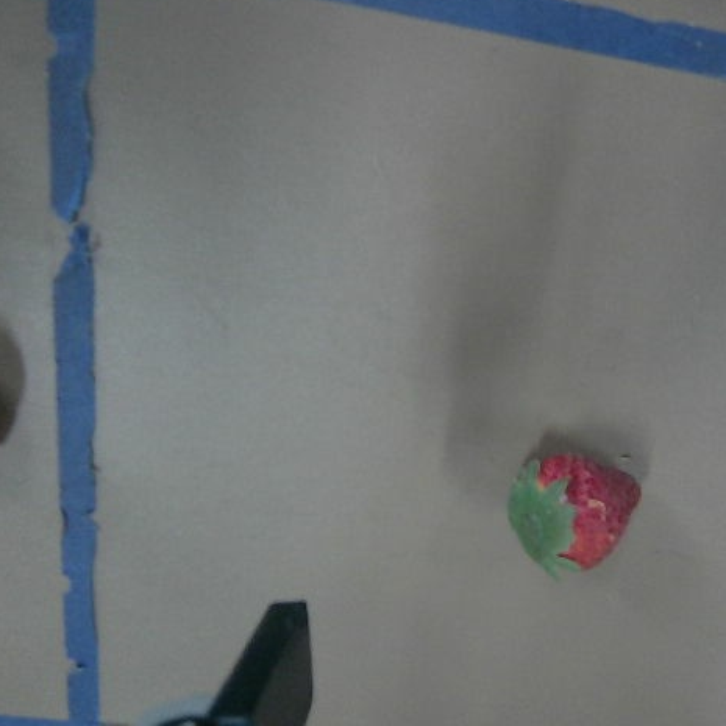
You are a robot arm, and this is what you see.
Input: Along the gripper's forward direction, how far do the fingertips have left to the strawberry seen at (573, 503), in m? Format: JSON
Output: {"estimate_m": 0.026}
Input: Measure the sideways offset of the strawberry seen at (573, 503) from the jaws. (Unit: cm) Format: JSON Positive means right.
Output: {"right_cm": 1.4}
